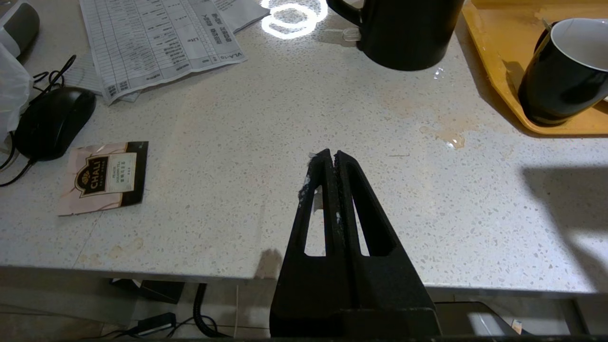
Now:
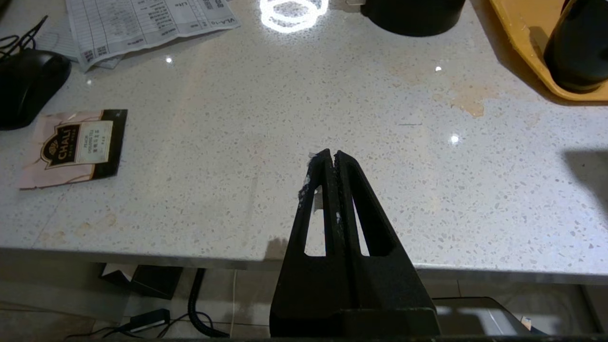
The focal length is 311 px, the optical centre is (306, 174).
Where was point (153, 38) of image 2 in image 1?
[169, 73]
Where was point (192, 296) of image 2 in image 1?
[197, 300]
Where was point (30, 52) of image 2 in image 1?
[61, 89]
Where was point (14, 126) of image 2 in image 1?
[49, 157]
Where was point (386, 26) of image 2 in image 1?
[379, 61]
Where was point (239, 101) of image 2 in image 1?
[247, 134]
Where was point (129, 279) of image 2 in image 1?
[138, 285]
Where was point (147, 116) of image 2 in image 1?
[166, 147]
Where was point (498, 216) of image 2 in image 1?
[473, 240]
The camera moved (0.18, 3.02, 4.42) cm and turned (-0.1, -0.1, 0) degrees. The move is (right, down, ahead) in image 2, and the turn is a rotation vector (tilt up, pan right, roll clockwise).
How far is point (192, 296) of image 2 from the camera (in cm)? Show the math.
In image 1: (197, 300)
Lens distortion: small
With the camera's turn undone = (197, 300) rotated by (0.1, 0.1, 0) degrees = (198, 299)
Parallax in x = 198 - 192 = 6 px, too small to triangulate
Depth by eye ~ 103.8 cm
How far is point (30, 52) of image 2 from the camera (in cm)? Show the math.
In image 1: (61, 89)
Lens distortion: small
With the camera's turn undone = (61, 89) rotated by (0.1, 0.1, 0) degrees = (62, 89)
Parallax in y = 89 - 52 = 37 px
Pixels from centre = 89 - 174 = -85 px
Depth = (focal length * move down - pixels from centre * move ahead) / parallax = (311 * 3.02 - (-85) * 4.42) / 37 = (939.22 - (-375.7)) / 37 = 1314.92 / 37 = 35.5 cm
